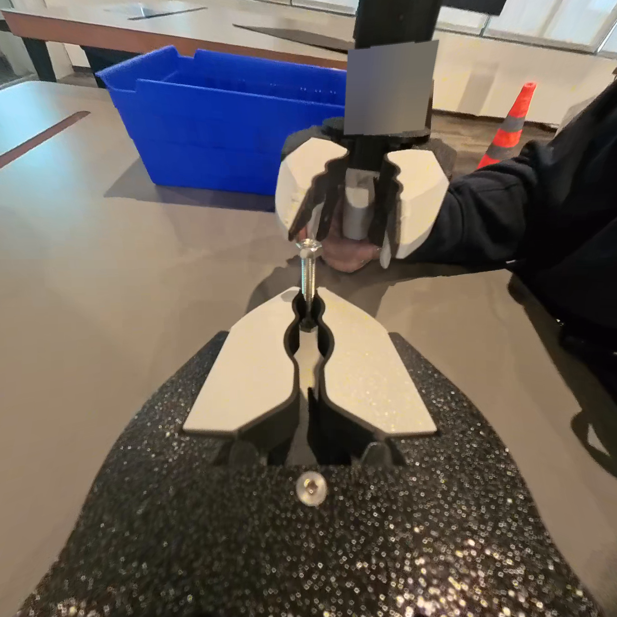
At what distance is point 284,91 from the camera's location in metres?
0.39

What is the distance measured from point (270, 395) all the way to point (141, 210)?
29.8cm

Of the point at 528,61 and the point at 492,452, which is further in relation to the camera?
the point at 528,61

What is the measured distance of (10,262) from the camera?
0.21 meters

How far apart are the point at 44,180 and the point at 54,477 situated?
33.6 cm

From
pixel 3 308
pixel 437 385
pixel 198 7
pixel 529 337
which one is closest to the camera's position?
pixel 437 385

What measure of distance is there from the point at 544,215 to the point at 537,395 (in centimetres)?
17.9

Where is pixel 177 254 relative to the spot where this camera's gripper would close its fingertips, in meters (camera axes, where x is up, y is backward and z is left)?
(0.041, -0.098, 0.123)

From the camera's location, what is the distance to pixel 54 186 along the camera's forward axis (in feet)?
0.95

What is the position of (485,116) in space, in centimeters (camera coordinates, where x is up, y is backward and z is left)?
(256.1, -345.9, -236.4)

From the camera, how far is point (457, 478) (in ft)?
0.18

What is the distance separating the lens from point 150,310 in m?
0.20

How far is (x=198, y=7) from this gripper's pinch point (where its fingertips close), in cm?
162.8

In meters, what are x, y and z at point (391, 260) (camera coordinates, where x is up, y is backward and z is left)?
(0.051, -0.274, -0.088)

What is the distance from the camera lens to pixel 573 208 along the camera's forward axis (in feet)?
0.77

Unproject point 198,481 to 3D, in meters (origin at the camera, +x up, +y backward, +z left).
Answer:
(-0.034, -0.051, 0.022)

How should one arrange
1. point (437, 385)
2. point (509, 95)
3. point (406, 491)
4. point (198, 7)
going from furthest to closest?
point (509, 95) → point (198, 7) → point (437, 385) → point (406, 491)

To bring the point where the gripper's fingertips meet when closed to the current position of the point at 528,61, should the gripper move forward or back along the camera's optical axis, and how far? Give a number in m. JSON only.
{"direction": "forward", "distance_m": 2.857}

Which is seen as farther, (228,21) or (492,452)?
(228,21)

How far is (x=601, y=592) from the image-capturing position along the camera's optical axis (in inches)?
4.85

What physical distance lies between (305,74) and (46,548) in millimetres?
529

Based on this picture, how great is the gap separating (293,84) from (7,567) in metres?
0.53

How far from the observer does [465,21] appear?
284.2 cm

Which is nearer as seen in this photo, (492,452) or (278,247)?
(492,452)

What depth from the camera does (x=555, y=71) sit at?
3.07 m

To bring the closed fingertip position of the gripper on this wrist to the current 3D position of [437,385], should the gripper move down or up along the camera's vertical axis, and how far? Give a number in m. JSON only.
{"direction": "down", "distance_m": 0.032}

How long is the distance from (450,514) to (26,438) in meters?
0.20
